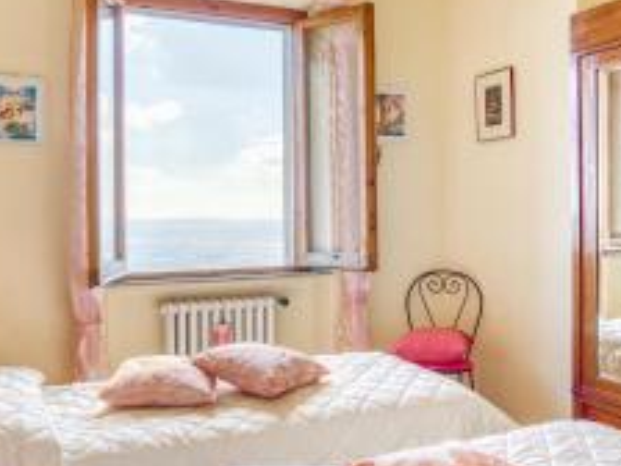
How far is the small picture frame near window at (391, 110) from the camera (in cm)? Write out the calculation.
Edge pixels: (391, 89), (391, 138)
Physical size ≈ 30.4 cm
Size in pixels = 138 - 89 = 49 px
Focal length ≈ 640 px
Depth = focal length * physical size / size in pixels = 640 * 30.4 / 49 = 397.1 cm
